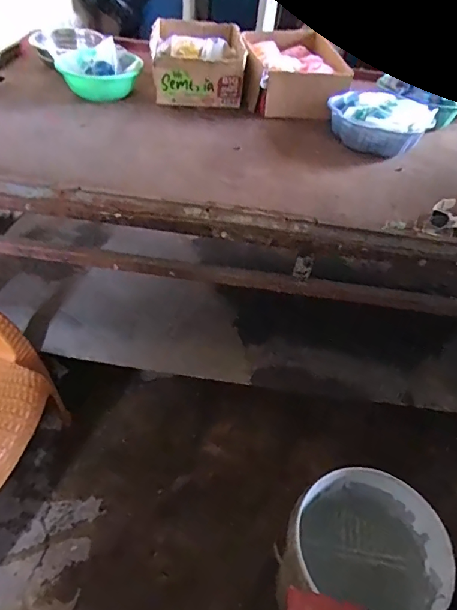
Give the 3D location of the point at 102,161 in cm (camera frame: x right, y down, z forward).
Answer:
(-30.5, -34.5, 109.5)

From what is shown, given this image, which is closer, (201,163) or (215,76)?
(201,163)

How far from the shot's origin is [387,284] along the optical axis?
3.457 feet

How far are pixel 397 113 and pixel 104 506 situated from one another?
4.234 feet

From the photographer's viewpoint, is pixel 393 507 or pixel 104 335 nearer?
pixel 393 507

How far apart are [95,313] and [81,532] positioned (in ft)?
1.955

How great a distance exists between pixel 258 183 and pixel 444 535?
2.863 feet

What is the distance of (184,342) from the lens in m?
1.368

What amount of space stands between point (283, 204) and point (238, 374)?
0.493 m

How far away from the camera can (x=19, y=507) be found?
1.253 m

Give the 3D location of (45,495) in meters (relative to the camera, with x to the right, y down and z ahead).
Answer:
(-0.516, 0.534, 1.278)

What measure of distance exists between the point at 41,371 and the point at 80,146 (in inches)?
22.47

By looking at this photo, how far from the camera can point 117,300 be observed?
1369 millimetres

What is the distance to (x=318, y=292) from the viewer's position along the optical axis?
1.004 m

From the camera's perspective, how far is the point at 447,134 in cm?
134.8

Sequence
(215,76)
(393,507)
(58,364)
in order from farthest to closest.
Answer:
(58,364) → (215,76) → (393,507)

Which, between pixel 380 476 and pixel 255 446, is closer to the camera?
pixel 380 476

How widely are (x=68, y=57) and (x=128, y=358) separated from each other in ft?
2.899

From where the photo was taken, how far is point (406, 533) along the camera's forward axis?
973 millimetres

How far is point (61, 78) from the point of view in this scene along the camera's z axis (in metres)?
1.280

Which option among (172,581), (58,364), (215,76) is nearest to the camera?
(172,581)

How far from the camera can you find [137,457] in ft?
4.311

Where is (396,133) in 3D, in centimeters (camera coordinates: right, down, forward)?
(40.7, -41.4, 109.8)
